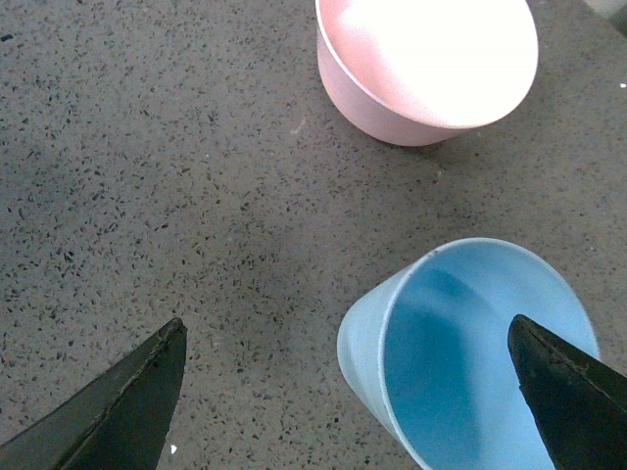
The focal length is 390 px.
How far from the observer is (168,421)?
0.089 metres

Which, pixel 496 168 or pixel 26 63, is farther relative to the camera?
pixel 496 168

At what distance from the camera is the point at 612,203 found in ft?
0.855

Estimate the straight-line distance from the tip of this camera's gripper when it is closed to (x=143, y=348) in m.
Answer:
0.048

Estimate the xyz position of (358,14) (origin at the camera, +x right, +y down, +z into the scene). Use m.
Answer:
(0.026, -0.133, 0.228)

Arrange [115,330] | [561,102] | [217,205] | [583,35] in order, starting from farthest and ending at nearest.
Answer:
[583,35] → [561,102] → [217,205] → [115,330]

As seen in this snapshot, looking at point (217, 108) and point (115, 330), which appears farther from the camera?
point (217, 108)

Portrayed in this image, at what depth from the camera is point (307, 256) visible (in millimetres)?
200

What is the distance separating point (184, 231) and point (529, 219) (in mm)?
203

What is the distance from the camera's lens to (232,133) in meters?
0.206

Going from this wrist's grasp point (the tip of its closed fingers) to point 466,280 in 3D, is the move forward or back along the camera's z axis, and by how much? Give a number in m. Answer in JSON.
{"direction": "forward", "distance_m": 0.053}

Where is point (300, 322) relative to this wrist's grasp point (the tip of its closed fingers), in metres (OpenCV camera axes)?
(-0.014, 0.018, 0.091)

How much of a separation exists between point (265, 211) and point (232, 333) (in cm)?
6.3

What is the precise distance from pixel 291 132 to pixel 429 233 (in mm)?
96

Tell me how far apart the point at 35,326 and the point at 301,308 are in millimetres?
116

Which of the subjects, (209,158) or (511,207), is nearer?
(209,158)

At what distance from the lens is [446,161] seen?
0.235 metres

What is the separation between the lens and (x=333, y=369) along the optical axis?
190 mm

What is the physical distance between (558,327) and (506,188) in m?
0.128

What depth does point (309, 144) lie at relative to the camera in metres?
0.216

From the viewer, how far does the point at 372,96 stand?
175 millimetres

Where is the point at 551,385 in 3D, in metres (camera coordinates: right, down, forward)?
(0.052, 0.032, 0.084)

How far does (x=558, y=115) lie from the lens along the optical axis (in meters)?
0.268

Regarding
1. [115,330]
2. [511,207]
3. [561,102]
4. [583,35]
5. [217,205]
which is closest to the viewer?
[115,330]

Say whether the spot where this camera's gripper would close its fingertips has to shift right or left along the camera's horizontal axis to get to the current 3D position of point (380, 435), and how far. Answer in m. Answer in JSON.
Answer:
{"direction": "right", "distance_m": 0.025}

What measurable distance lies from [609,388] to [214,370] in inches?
5.86

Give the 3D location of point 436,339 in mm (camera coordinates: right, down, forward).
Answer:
(59, 48, 188)
